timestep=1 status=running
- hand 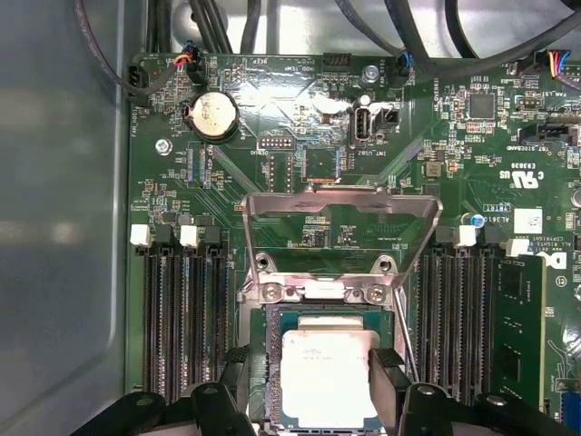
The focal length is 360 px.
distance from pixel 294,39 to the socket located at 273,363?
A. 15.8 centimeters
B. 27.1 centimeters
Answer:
A
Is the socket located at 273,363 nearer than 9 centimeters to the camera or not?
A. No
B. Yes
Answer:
A
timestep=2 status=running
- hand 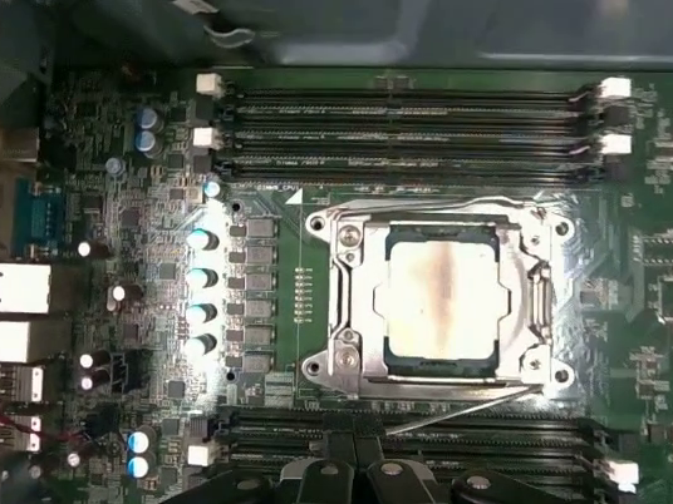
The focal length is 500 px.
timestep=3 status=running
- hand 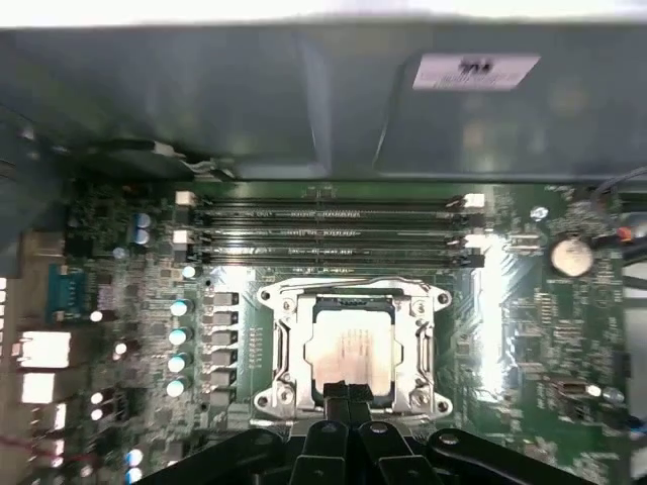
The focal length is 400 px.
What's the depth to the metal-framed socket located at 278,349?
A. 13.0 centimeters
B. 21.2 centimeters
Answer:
B
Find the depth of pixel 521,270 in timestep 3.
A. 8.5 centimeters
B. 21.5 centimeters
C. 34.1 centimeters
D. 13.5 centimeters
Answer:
B
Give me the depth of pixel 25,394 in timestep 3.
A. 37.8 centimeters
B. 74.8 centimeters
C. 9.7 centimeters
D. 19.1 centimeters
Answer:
D
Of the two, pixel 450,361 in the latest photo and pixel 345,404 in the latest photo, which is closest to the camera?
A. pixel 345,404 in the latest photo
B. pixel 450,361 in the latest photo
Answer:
A
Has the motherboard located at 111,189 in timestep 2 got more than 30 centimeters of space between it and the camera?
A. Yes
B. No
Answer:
B
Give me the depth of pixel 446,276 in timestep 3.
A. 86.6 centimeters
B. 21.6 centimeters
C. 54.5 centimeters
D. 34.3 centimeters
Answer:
B
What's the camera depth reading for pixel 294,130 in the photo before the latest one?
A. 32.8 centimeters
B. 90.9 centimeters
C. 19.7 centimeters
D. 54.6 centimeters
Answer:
C
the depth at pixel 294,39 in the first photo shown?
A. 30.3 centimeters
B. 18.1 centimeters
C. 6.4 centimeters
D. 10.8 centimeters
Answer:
B
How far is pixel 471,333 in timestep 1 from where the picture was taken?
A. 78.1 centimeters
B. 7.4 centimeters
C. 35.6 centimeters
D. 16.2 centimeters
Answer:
D
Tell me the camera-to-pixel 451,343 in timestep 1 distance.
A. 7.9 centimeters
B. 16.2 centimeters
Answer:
B
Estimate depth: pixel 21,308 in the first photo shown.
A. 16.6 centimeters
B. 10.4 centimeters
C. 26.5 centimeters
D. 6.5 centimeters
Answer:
B
